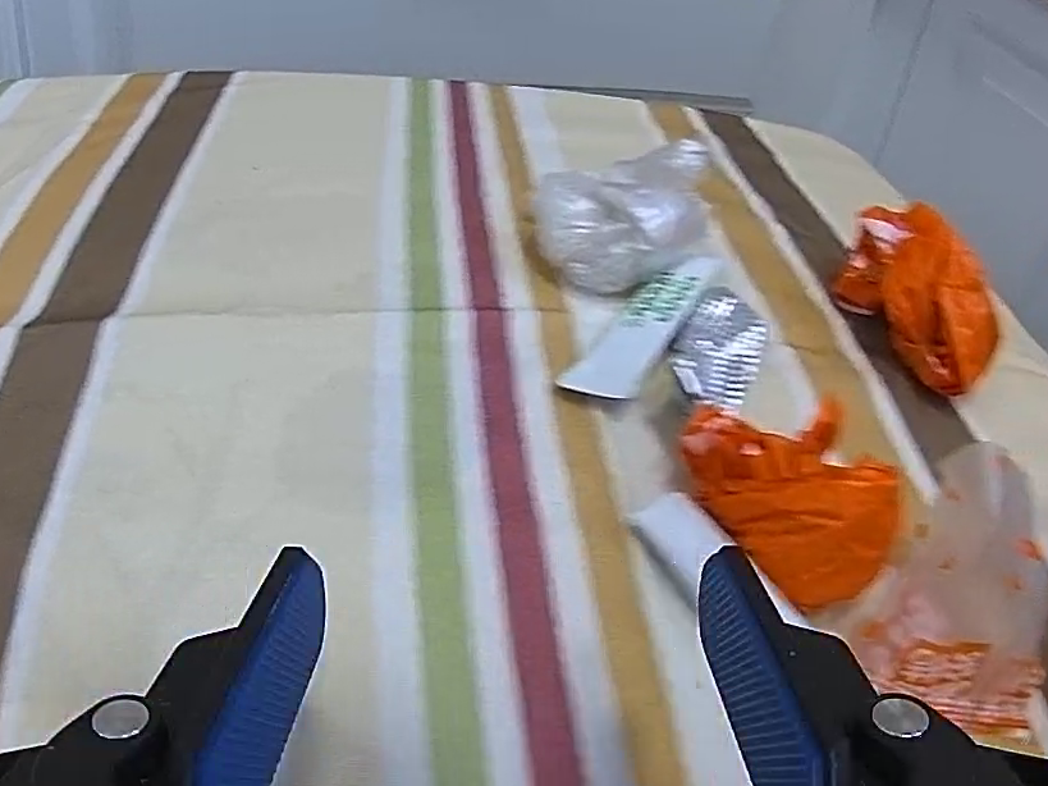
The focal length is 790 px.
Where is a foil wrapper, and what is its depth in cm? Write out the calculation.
Pixel: (714, 359)
Edges: (681, 330), (758, 368)
Size in pixels = √((758 − 681)² + (368 − 330)²) = 86 px
Real size ≈ 2.7 cm
Distance from the camera = focal length × real size ÷ size in pixels = 790 × 2.7 ÷ 86 = 24.8 cm
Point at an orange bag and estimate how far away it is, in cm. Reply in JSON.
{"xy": [913, 266], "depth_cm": 25.2}
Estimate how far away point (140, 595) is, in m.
0.164
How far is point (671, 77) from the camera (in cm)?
71.0
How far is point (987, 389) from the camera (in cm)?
26.4
